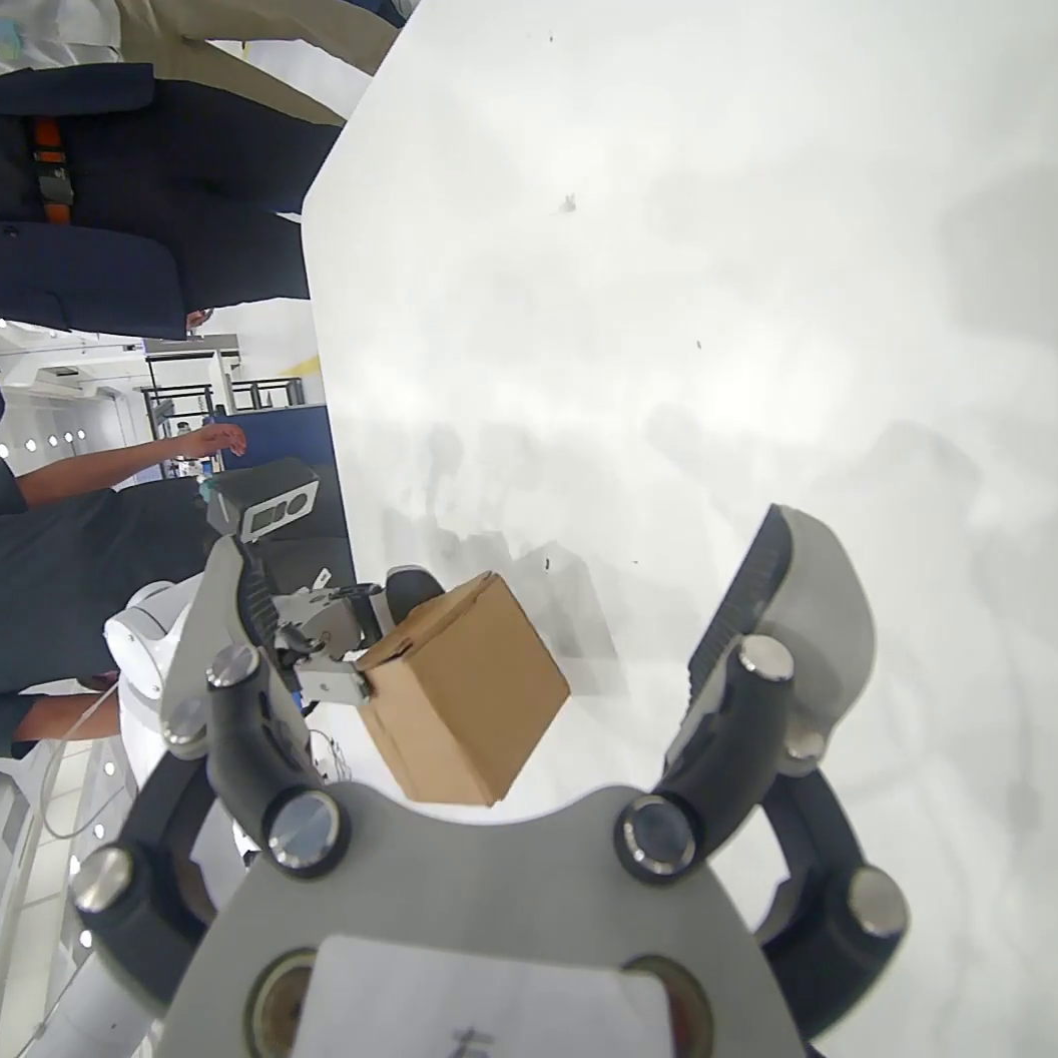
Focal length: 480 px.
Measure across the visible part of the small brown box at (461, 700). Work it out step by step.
Physical span ≈ 11.2 cm
Edge pixels: (380, 751), (546, 649)
Apparent span = √((546 - 380)² + (751 - 649)²) = 195 px
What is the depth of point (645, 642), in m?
0.255
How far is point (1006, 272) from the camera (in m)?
0.119
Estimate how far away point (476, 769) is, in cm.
23.1
